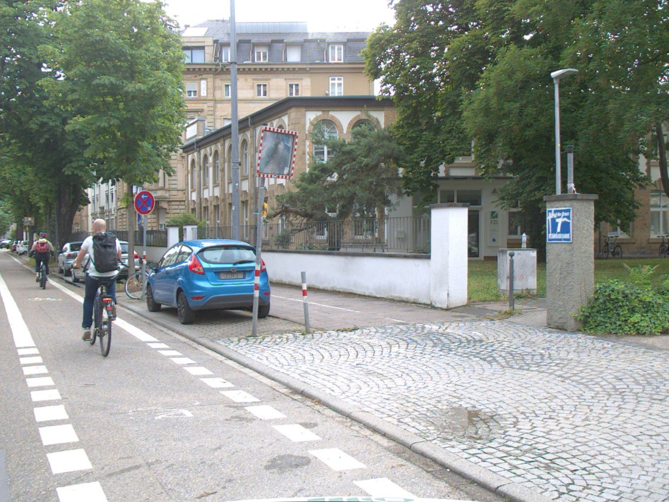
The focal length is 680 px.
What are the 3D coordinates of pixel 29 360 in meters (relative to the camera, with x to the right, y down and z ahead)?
(-3.75, 1.28, 8.26)

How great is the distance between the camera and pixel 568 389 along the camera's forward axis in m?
6.92

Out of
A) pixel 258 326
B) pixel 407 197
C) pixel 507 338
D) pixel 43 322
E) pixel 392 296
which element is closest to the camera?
pixel 507 338

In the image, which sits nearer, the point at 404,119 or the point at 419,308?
the point at 419,308

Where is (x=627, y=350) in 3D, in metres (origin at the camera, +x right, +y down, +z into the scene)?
(3.70, 1.20, 8.60)

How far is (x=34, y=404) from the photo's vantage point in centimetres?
615

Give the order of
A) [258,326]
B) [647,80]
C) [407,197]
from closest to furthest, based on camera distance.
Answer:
[258,326], [647,80], [407,197]

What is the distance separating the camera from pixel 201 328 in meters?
11.4

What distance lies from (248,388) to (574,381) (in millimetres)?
3443

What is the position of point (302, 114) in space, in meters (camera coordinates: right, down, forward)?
(-1.62, -6.50, 33.75)

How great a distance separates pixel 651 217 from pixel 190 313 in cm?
2943

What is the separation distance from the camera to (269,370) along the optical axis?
8074 mm

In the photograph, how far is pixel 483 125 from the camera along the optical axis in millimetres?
20134

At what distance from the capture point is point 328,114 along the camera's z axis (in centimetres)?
3386

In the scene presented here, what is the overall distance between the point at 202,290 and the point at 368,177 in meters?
15.7

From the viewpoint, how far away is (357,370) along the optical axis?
8.13 m

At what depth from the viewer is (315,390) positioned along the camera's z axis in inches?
273

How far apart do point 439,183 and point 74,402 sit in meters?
27.0

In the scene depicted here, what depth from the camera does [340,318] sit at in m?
12.0

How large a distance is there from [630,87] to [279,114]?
21.7m

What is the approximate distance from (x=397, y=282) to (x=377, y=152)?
1276 centimetres

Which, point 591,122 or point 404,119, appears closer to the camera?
point 591,122

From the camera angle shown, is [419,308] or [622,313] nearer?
[622,313]
